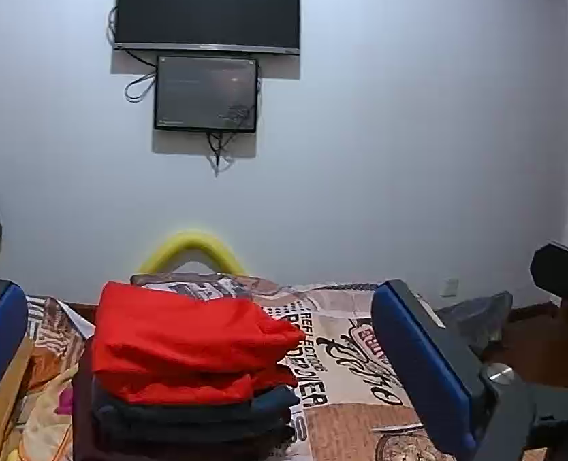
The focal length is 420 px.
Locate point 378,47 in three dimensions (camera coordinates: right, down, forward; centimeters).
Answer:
(42.4, -74.7, 161.6)

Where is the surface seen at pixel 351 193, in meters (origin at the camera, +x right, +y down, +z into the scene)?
(0.287, -0.150, 1.749)

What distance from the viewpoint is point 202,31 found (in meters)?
1.403

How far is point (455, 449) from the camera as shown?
0.247ft

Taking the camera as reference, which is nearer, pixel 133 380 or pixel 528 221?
pixel 133 380

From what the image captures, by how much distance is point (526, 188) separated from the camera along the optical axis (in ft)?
6.365

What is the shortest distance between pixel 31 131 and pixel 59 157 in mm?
165

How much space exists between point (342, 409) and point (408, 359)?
599 millimetres

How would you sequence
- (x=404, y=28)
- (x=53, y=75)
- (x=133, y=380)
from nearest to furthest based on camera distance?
1. (x=133, y=380)
2. (x=53, y=75)
3. (x=404, y=28)

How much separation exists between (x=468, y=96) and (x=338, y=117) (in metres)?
0.679

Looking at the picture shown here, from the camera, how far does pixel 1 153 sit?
1.424 meters

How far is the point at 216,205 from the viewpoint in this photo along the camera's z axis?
5.423 feet

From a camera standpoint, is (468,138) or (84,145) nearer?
(84,145)

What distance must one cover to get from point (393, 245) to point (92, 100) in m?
1.418

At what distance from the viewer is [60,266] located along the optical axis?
1594 millimetres

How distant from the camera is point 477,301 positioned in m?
1.789

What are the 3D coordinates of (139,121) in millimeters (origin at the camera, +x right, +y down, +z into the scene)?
(-556, -420, 1510)

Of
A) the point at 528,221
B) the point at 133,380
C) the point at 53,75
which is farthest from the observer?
the point at 528,221

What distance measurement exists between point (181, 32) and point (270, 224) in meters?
0.839

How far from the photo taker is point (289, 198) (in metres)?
1.702

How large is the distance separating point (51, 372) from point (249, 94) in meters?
1.155

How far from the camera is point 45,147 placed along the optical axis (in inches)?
57.47

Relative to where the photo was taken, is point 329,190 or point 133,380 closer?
point 133,380
